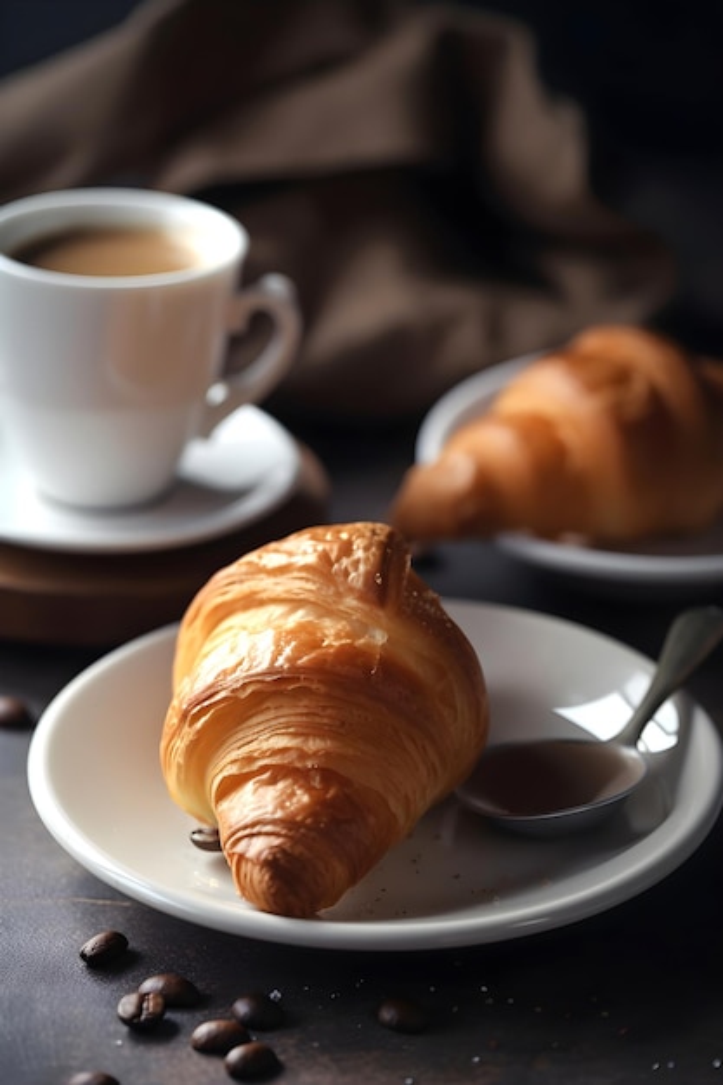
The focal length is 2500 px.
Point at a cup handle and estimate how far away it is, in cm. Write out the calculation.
Pixel: (271, 354)
Edges: (207, 434), (286, 278)
Size in pixels = √((286 - 207)² + (434 - 278)²) = 175 px
True size ≈ 5.2 cm
Distance from the camera = focal length · true size / size in pixels = 2500 · 5.2 / 175 = 74.3 cm
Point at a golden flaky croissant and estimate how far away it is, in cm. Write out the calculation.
Pixel: (318, 711)
Edges: (273, 909), (363, 524)
Size in pixels = √((363 - 273)² + (909 - 524)²) = 395 px
True size ≈ 9.1 cm
Distance from the camera = focal length · true size / size in pixels = 2500 · 9.1 / 395 = 57.6 cm
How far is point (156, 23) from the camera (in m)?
0.823
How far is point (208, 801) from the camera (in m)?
0.585
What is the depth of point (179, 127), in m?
0.833
